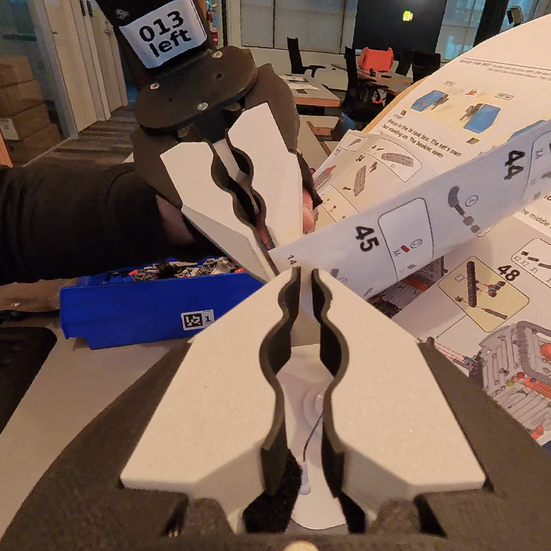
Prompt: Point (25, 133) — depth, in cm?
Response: About 358.8 centimetres.

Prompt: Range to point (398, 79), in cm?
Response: 491.8 centimetres or so.

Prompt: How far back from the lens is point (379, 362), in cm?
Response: The camera is 8.5 centimetres from point (379, 362).

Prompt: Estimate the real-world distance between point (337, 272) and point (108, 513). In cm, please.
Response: The distance is about 11.5 centimetres.

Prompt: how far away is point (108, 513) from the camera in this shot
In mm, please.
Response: It's 58 millimetres away.

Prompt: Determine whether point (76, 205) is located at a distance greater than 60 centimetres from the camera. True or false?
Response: false

